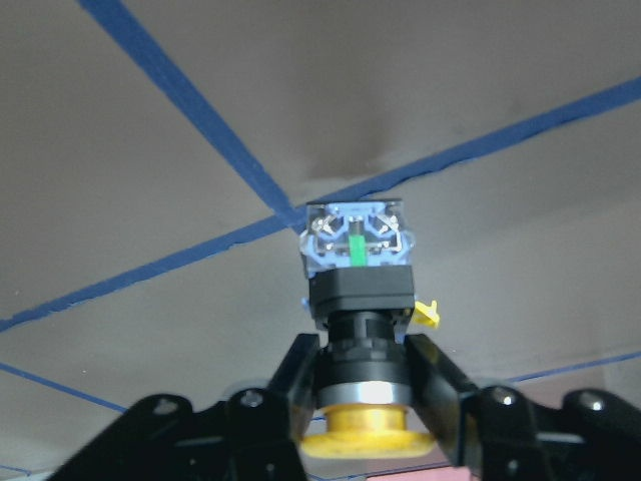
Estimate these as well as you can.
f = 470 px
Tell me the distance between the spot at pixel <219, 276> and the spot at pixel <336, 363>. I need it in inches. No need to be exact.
4

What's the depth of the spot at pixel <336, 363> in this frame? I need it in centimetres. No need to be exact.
13

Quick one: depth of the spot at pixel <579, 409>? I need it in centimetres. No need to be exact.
10

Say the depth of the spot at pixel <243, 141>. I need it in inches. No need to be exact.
6

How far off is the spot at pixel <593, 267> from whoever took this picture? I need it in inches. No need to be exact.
9

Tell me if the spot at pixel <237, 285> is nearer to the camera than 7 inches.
No.

